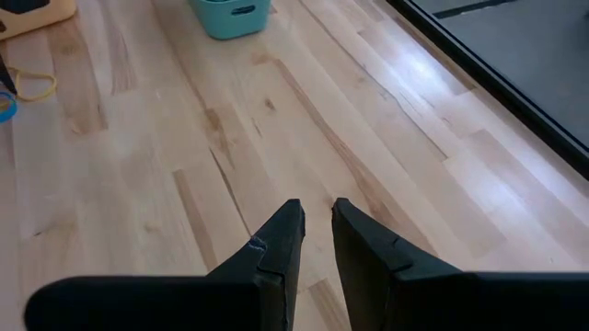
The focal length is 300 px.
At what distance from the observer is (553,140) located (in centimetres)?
34.7

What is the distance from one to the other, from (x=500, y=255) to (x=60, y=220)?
0.401 meters

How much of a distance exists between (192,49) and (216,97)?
0.095m

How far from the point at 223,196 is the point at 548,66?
92.50 inches

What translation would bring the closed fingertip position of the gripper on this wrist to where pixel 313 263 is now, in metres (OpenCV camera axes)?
(0.008, 0.068, 0.150)

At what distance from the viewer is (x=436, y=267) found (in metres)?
0.061

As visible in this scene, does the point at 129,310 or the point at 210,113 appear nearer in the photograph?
the point at 129,310

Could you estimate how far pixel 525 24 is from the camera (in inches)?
81.44

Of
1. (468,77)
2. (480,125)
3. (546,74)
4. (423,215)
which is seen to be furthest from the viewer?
(546,74)

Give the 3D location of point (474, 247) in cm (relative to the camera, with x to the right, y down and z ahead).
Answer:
(17.1, 7.8, 27.8)

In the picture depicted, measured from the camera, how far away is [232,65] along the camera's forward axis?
0.382 meters

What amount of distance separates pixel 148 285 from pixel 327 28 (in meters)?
0.463

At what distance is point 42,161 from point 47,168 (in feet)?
0.037

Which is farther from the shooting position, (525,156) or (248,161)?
(525,156)

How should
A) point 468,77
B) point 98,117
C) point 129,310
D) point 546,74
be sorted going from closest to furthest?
point 129,310 → point 98,117 → point 468,77 → point 546,74

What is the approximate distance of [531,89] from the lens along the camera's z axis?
1.704m

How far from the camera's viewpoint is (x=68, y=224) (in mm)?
261

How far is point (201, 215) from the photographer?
0.275m

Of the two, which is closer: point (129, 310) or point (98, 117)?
point (129, 310)

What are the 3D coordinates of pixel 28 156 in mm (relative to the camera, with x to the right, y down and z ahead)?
(-261, -7, 293)

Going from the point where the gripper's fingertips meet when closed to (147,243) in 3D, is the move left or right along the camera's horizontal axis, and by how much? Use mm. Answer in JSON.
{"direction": "left", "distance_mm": 136}

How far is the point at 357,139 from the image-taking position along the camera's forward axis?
33.5 cm

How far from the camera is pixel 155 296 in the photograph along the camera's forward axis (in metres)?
0.034

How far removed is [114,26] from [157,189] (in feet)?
0.894

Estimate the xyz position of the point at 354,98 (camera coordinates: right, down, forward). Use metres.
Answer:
(0.077, -0.081, 0.368)

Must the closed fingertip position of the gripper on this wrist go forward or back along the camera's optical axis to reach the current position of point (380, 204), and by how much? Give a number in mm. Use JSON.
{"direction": "forward", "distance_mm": 186}

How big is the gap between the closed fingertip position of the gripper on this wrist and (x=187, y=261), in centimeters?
18.6
